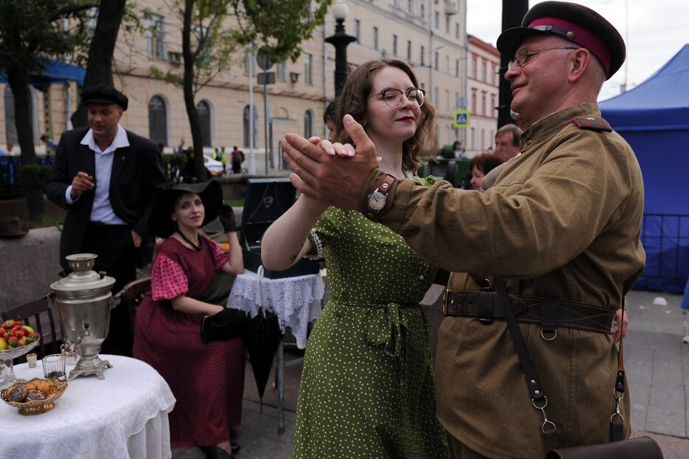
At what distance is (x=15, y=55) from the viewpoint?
10162mm

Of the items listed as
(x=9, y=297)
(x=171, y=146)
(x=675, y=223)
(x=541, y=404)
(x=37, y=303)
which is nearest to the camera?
(x=541, y=404)

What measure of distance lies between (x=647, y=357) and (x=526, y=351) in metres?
4.78

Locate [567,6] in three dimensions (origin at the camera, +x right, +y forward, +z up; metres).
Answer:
(0.57, 1.46, 0.57)

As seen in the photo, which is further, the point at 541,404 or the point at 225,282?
the point at 225,282

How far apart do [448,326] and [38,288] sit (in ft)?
15.5

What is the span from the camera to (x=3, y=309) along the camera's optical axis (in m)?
4.95

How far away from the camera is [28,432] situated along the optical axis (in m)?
2.31

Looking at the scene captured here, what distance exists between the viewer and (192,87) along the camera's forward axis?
50.0ft

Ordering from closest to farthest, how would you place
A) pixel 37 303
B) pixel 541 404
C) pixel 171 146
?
pixel 541 404, pixel 37 303, pixel 171 146

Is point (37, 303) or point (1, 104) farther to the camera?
point (1, 104)

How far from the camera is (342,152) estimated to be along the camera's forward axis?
1114 mm

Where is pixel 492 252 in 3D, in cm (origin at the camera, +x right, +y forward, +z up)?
(28, 108, -4)

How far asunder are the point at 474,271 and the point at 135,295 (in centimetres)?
344

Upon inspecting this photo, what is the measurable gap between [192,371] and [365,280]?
84.2 inches

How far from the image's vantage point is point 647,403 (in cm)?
440

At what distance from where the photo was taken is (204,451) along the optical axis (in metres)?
3.66

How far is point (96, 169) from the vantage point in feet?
13.6

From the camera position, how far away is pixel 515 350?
1424mm

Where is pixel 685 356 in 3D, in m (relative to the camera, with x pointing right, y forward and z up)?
(3.23, 5.47, -1.20)

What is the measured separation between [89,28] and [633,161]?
13.9 metres

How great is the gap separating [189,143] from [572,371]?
28.4 metres

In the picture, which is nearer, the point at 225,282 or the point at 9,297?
the point at 225,282
